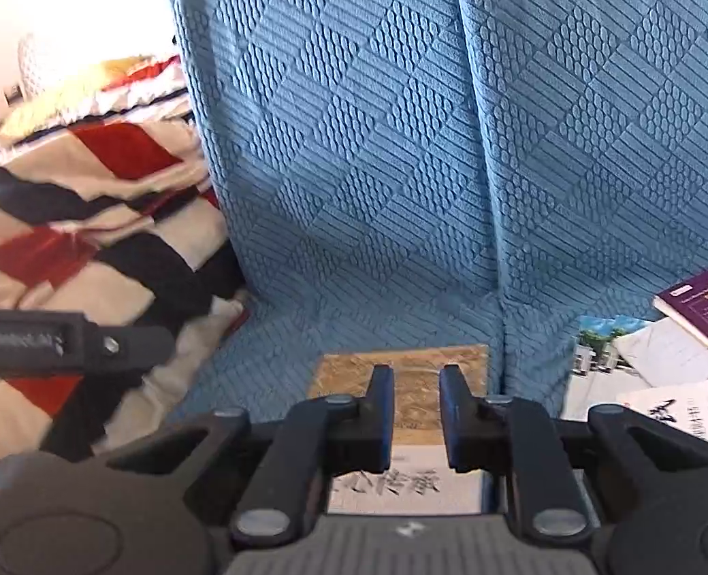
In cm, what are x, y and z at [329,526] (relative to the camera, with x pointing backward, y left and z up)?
(-5.9, 0.4, -3.0)

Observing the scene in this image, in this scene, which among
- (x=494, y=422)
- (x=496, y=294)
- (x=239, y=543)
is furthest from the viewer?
(x=496, y=294)

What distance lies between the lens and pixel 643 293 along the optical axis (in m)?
0.511

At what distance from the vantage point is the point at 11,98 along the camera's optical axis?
2013mm

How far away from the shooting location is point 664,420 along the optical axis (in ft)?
1.153

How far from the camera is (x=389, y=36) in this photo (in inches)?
18.88

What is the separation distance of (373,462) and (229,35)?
22.62 inches

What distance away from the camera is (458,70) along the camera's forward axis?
46.9 centimetres

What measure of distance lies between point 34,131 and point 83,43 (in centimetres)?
46.9

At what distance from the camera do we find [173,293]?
594 mm

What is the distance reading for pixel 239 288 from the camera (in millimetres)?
713

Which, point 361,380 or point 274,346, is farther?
point 274,346

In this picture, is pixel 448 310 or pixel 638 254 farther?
pixel 448 310

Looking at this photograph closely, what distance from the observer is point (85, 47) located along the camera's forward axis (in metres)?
1.691

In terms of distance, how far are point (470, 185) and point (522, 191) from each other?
6.0cm

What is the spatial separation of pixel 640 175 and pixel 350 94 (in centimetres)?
33.0

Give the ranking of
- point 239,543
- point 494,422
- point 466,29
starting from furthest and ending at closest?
point 466,29 → point 494,422 → point 239,543

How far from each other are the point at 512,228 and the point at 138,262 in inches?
17.25

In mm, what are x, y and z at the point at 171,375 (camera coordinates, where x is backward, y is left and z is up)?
(-578, 221, -108)

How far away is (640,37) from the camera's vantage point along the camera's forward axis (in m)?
0.392

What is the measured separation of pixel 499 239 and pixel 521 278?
5.3cm

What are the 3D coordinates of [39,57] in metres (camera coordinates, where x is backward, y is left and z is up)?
(-1.799, 1.465, 0.993)

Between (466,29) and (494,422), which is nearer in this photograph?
(494,422)
